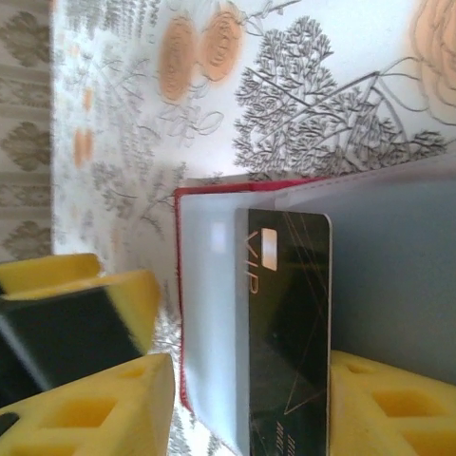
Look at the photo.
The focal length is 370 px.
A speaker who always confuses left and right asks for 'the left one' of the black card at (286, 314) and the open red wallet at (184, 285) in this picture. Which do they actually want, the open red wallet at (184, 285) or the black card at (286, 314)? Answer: the black card
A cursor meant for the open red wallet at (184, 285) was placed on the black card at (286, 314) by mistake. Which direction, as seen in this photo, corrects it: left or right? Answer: left
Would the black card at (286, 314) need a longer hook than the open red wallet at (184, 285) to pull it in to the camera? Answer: no
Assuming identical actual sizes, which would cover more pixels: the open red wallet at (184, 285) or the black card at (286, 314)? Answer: the black card
